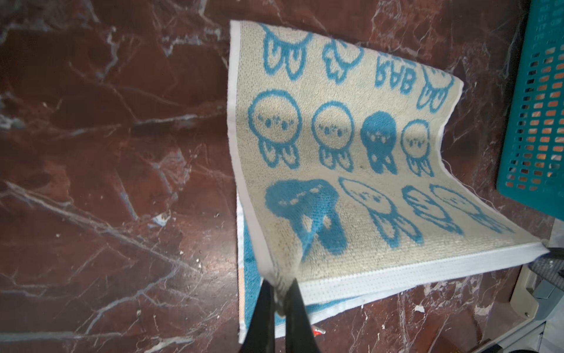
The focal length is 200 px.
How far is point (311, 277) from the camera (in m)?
0.099
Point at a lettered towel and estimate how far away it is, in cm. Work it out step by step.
Pixel: (363, 219)
Opposite edges: (353, 45), (407, 287)
Apparent size = sqrt((407 - 353)**2 + (287 - 45)**2) = 248 px
Real size ~ 18.3 cm
Depth = focal length * real size / apparent size = 200 * 18.3 / 248 = 14.8 cm
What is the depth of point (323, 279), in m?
0.101
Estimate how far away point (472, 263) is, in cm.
14.5
